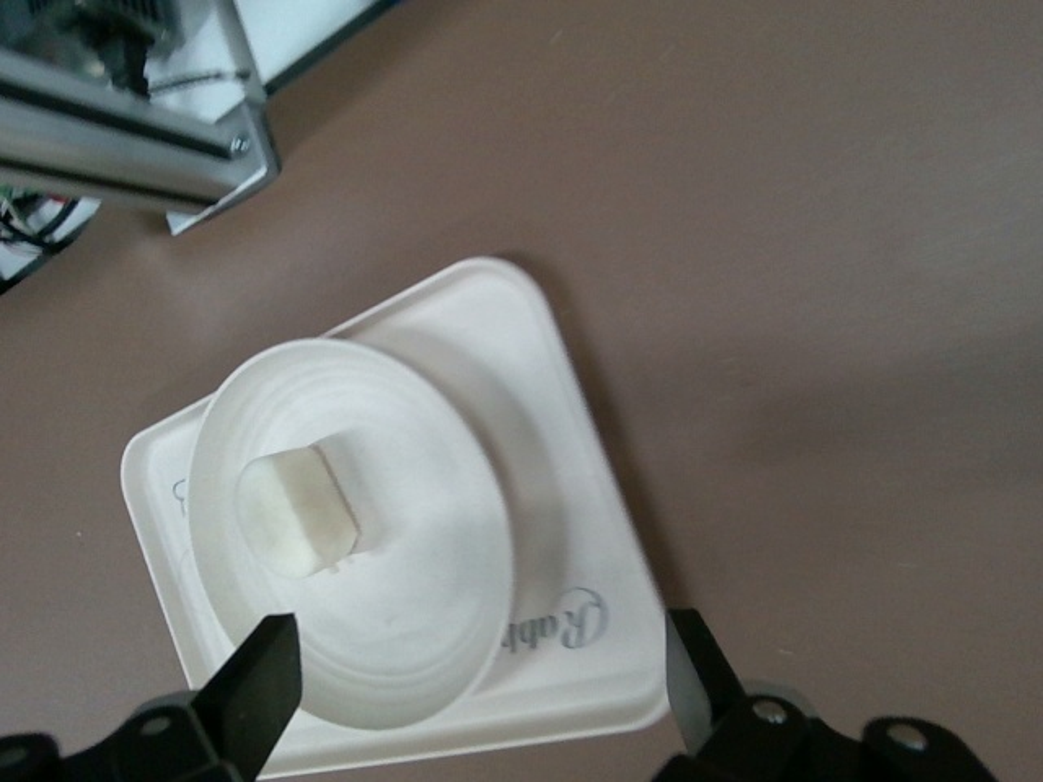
In reality, the bun is 5 cm wide.
The distance between the lens and the bun is 30 cm.
